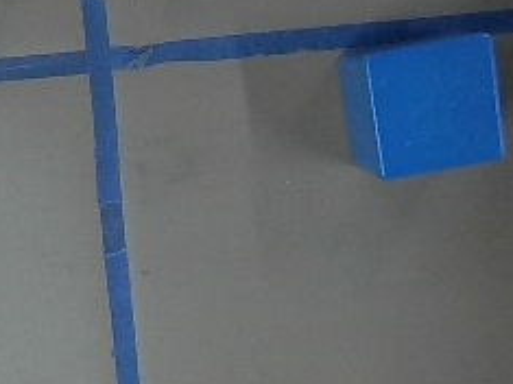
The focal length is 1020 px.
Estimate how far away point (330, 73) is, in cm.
43.5
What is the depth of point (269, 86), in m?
0.43
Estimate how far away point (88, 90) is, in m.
0.43
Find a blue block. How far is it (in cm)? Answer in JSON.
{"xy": [422, 103], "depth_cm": 38.8}
